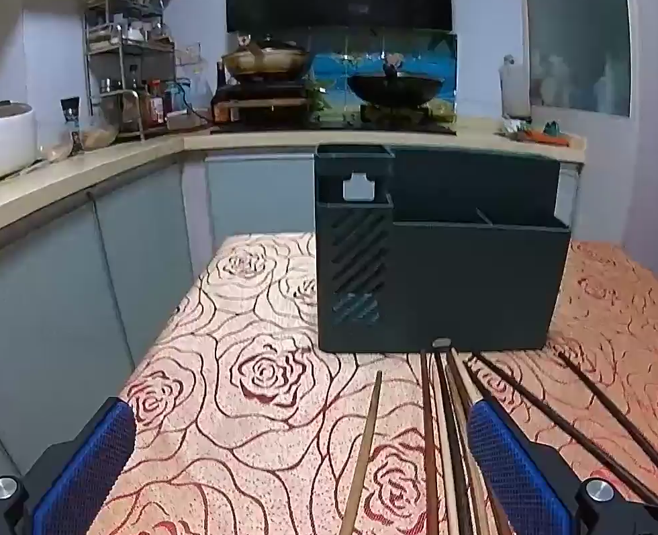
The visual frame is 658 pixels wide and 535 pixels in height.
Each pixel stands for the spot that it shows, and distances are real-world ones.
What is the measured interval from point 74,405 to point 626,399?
0.86 metres

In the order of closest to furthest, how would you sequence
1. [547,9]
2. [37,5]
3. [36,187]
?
[36,187]
[37,5]
[547,9]

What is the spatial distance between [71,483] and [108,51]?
149.1 cm

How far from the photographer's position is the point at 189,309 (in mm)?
408

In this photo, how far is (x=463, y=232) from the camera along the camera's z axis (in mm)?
294

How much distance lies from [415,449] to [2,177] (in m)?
1.06

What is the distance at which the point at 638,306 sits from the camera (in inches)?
15.85

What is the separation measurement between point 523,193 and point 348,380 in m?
0.21

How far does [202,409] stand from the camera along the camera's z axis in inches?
10.84

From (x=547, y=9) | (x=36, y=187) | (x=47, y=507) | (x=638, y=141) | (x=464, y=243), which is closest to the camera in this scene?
(x=47, y=507)

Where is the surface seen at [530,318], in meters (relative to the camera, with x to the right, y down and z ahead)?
(0.173, 0.042, 0.324)

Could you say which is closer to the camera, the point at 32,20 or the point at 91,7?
the point at 32,20

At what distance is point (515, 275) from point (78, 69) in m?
1.41

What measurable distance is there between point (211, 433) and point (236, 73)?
4.144ft

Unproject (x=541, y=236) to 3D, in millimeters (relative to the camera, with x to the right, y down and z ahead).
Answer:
(166, -25, 293)

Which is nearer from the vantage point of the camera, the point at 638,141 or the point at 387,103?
the point at 638,141

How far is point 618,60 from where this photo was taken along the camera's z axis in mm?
765

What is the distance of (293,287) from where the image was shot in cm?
45.5

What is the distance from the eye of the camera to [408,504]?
0.660ft

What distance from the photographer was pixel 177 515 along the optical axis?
18.8cm

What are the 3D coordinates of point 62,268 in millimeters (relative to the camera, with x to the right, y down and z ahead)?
(-490, -4, 650)

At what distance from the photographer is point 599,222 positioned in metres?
0.95

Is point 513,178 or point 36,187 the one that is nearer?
point 513,178
